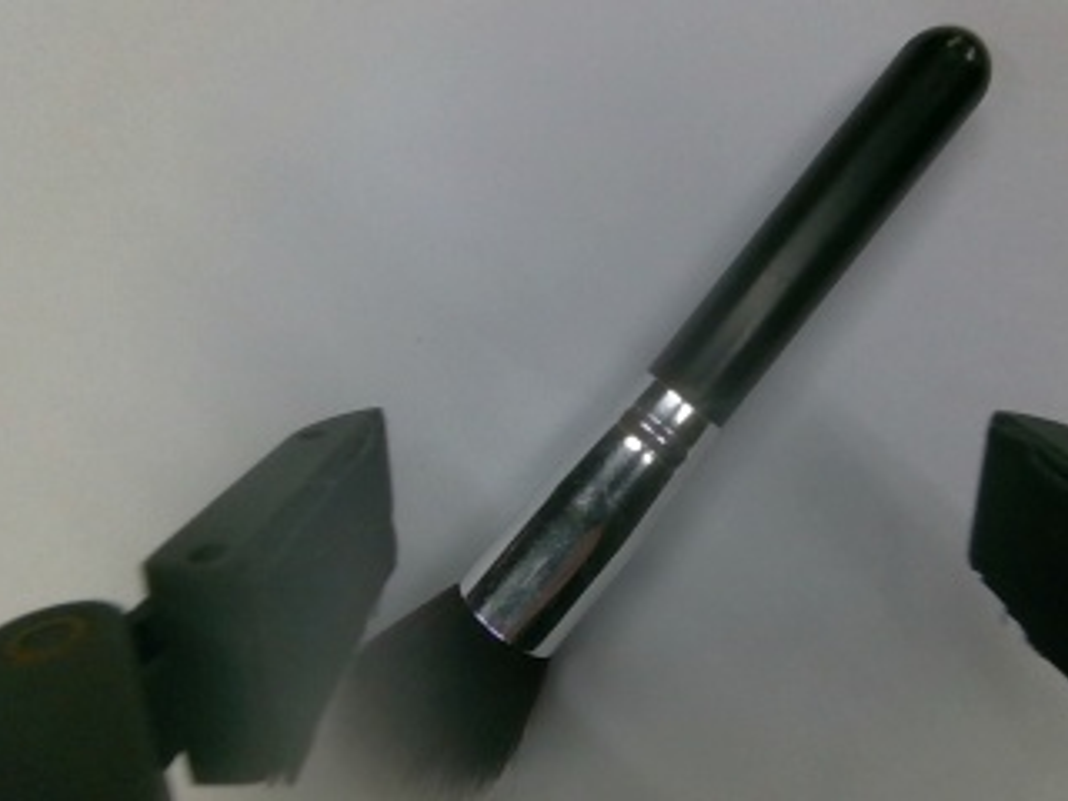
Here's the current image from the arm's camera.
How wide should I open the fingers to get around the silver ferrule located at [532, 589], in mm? It's about 16 mm across.
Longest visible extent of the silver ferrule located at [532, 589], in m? 0.050 m.
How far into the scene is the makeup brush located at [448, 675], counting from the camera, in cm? 12.2 cm or so.
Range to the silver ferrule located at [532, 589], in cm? Looks like 12.4 cm.
